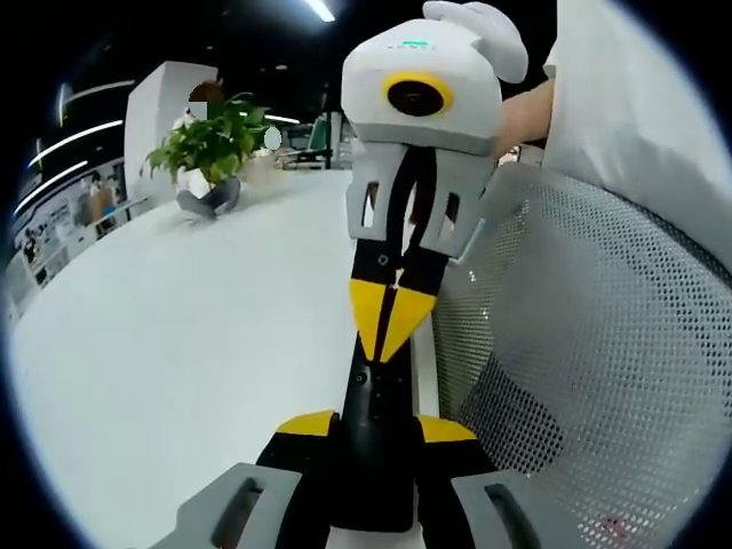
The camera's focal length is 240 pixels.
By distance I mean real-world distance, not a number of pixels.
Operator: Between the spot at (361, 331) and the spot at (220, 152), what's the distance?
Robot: 23.4 in
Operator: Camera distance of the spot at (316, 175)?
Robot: 42.6 in
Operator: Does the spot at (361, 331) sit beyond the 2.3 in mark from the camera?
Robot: Yes
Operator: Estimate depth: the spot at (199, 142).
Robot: 14.5 in
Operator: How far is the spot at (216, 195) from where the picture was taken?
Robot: 18.4 in
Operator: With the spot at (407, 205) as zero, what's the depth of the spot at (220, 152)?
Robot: 10.8 in
